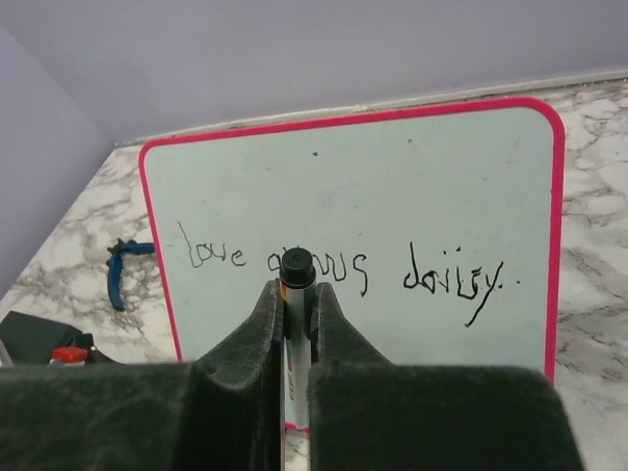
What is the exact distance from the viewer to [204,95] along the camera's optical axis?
79.7 cm

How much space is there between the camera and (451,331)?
0.952ft

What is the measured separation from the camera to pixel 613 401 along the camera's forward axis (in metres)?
0.33

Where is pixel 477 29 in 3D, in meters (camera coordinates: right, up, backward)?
(0.230, 0.289, -0.564)

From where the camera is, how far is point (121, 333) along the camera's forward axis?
1.894 feet

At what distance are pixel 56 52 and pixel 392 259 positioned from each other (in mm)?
844

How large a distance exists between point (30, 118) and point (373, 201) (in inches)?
32.85

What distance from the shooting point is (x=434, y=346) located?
299mm

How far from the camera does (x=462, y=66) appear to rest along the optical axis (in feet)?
2.02

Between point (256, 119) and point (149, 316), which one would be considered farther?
point (256, 119)

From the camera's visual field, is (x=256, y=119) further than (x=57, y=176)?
No

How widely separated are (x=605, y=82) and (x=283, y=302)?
2.085 feet

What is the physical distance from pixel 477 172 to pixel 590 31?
443mm

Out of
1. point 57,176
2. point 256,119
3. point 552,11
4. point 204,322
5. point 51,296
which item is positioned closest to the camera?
point 204,322

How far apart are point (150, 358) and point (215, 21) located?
0.52 metres

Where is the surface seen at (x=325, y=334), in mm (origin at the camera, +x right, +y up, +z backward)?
(3, -23, -94)

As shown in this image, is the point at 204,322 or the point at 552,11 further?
the point at 552,11

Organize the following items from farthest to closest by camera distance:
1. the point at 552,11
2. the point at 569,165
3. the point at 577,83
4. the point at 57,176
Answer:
the point at 57,176, the point at 577,83, the point at 552,11, the point at 569,165

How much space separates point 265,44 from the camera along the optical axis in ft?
2.20

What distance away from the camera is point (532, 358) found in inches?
10.59

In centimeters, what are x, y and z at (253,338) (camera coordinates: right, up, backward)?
(-1.4, -2.4, -9.4)

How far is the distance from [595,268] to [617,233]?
0.05 metres

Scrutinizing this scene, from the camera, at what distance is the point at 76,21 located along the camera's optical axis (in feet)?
2.39
